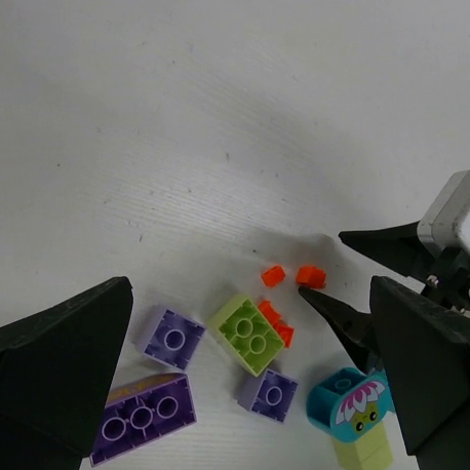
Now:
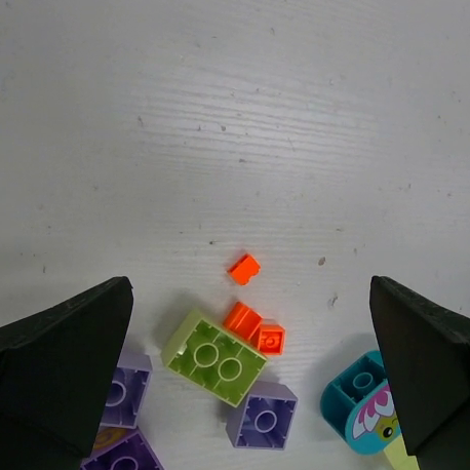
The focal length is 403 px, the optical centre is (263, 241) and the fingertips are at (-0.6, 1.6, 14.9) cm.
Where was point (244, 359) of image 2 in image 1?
[268, 339]
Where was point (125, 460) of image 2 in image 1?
[170, 400]
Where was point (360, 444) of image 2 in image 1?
[339, 431]
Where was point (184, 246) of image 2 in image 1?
[233, 249]
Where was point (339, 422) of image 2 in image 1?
[322, 414]
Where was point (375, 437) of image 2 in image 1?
[350, 428]
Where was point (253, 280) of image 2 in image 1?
[278, 286]
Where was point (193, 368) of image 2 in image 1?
[233, 336]
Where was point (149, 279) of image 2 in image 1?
[202, 267]
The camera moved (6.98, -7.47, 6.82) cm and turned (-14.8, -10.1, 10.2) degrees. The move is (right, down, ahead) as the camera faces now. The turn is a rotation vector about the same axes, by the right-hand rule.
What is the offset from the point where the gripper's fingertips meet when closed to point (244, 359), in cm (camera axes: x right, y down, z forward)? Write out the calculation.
In image 1: (268, 339)
Lens distortion: small
With the camera's turn undone = (268, 339) rotated by (14.8, 10.1, -10.2) degrees = (347, 225)
Parallax in y = 225 - 359 = -134 px
Pixels from centre = 225 - 241 = -16 px
Depth = (focal length * move down - pixels from centre * move ahead) / parallax = (403 * (-7.47) - (-16) * 6.82) / (-134) = (-3010.41 - (-109.12)) / (-134) = -2901.29 / (-134) = 21.7 cm
Right of the camera = (x - centre x) * depth / focal length = (244 - 263) * 21.7 / 403 = -1.0 cm
Down from the camera = (y - centre y) * depth / focal length = (359 - 241) * 21.7 / 403 = 6.4 cm
Offset = (right, down, depth) - fingertips = (-1.0, 6.4, 21.7) - (-0.6, 1.6, 14.9) = (-0.4, 4.8, 6.8) cm
Would the fingertips close on that exact spot? no
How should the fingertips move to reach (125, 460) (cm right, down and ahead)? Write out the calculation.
In image 1: (170, 400)
Lens distortion: small
With the camera's turn undone = (170, 400) rotated by (14.8, 10.1, -10.2) degrees = (264, 294)
Parallax in y = 294 - 460 = -166 px
Pixels from centre = 294 - 241 = 53 px
Depth = (focal length * move down - pixels from centre * move ahead) / parallax = (403 * (-7.47) - 53 * 6.82) / (-166) = (-3010.41 - 361.46) / (-166) = -3371.87 / (-166) = 20.3 cm
Right of the camera = (x - centre x) * depth / focal length = (125 - 263) * 20.3 / 403 = -7.0 cm
Down from the camera = (y - centre y) * depth / focal length = (460 - 241) * 20.3 / 403 = 11.0 cm
Offset = (right, down, depth) - fingertips = (-7.0, 11.0, 20.3) - (-0.6, 1.6, 14.9) = (-6.4, 9.4, 5.4) cm
Would the fingertips close on that exact spot? no
